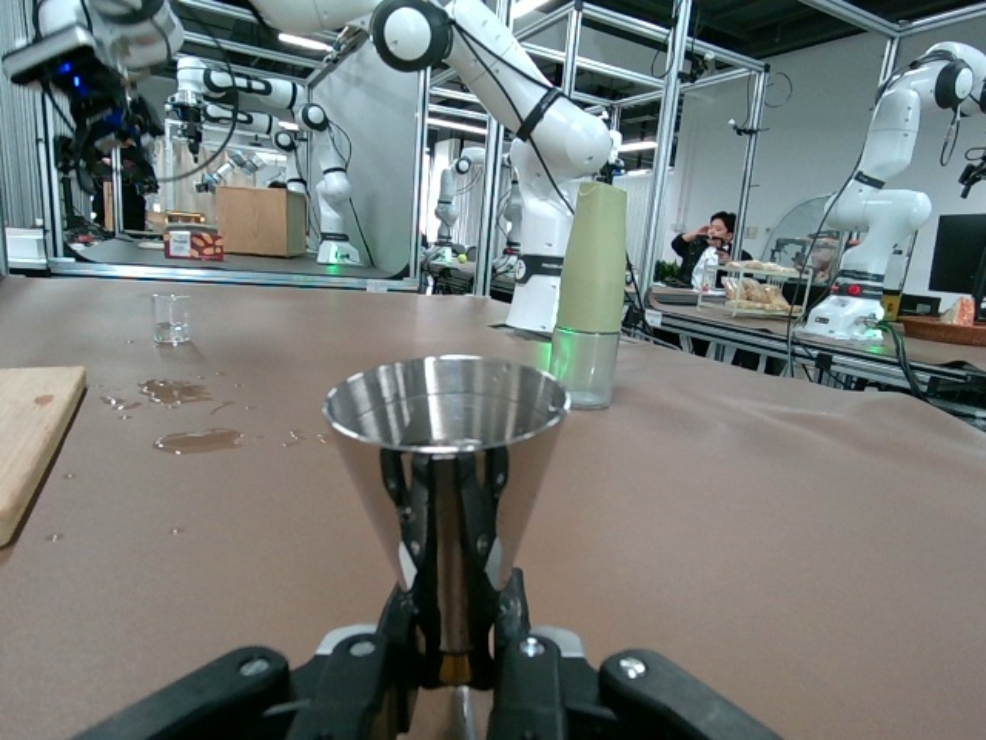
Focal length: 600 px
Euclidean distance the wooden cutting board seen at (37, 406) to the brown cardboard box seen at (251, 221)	2743mm.
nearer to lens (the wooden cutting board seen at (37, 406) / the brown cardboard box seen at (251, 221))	The wooden cutting board.
